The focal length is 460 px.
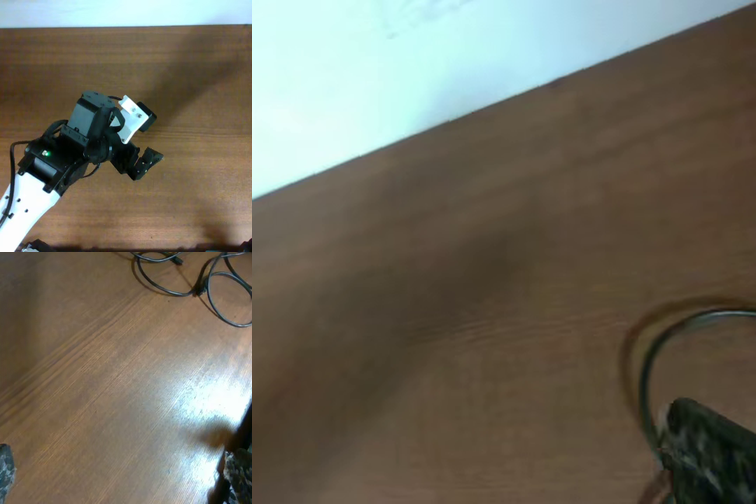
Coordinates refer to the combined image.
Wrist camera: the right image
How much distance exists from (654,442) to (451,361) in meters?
0.156

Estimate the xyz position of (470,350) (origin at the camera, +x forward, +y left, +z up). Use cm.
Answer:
(36.6, 2.9, -7.9)

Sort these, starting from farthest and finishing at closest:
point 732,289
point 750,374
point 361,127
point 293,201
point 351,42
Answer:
point 293,201 → point 361,127 → point 351,42 → point 732,289 → point 750,374

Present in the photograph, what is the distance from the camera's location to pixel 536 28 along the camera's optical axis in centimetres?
40.2

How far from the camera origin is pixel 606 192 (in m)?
0.383

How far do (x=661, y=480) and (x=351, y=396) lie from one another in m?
0.247

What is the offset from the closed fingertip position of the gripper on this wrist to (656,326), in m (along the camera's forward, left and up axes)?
(0.234, -0.115, -0.017)

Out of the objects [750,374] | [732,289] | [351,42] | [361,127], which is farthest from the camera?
[361,127]

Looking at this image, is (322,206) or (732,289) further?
(322,206)

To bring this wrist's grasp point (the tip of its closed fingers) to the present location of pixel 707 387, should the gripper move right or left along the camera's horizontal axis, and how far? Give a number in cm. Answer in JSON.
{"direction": "right", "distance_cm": 13.9}

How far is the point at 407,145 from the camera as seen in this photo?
489 mm

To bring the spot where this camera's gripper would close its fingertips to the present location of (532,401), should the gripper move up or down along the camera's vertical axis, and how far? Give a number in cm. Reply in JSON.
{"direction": "down", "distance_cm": 7.3}

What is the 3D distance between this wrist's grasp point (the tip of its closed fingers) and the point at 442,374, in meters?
0.281

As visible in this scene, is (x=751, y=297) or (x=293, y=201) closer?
(x=751, y=297)

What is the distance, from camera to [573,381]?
331mm

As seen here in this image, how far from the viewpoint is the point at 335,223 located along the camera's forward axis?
0.479 metres

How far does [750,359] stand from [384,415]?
267 millimetres

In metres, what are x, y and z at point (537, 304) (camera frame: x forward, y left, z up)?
(0.363, -0.025, -0.041)

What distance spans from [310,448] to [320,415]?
0.028 meters

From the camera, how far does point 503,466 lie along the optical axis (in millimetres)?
321

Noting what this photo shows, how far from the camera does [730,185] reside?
1.157 ft

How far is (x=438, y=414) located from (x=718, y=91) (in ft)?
1.117

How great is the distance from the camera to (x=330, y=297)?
1.443ft

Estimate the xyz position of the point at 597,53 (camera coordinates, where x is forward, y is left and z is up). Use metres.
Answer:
(0.435, -0.085, 0.184)

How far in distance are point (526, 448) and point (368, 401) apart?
5.58 inches

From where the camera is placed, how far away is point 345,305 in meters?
0.427

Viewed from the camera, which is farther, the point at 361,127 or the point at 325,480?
the point at 361,127
